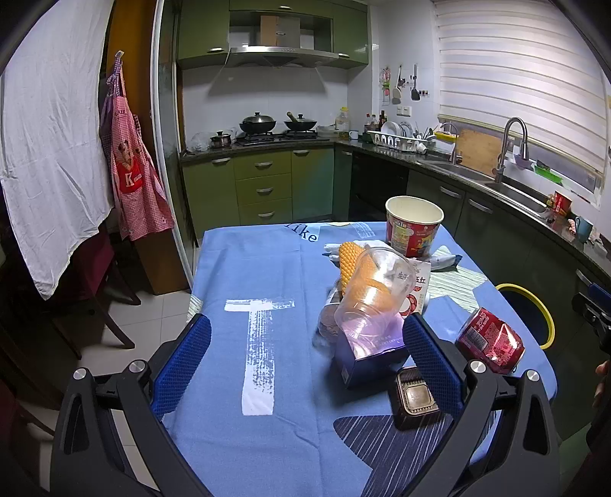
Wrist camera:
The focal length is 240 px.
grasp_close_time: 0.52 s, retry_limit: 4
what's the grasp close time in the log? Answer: The grasp close time is 0.52 s.
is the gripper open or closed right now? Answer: It's open.
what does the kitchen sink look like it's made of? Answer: Metal, likely stainless steel.
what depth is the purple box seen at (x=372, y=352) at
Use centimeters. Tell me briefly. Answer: The camera is separated from the purple box seen at (x=372, y=352) by 21.9cm.
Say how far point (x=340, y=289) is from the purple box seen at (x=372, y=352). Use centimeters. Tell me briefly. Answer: A straight line from point (x=340, y=289) to the purple box seen at (x=372, y=352) would be 13.1cm long.
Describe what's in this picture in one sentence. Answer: A two-jawed gripper with blue pads reaches over a table with a blue cloth and a pile of empty packaging, in a kitchen with green cabinets.
